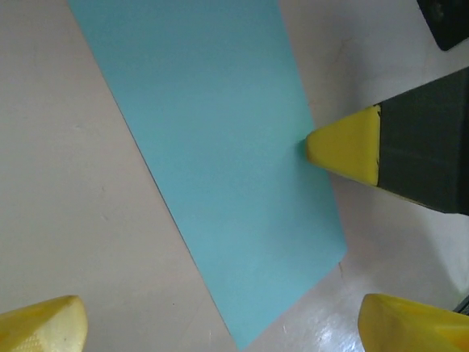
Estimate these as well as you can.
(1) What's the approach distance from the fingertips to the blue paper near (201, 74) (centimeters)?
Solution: 8.5
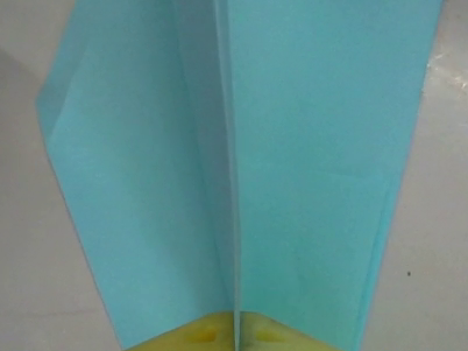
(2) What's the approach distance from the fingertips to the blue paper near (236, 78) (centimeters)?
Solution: 4.4
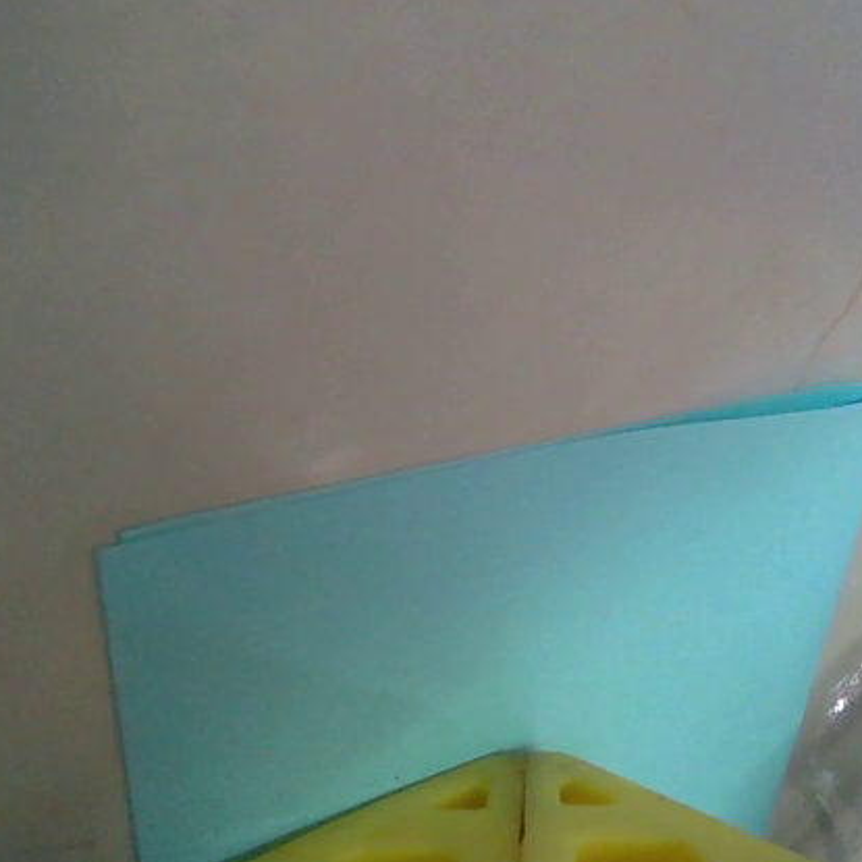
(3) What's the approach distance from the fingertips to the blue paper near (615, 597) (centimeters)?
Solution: 0.9
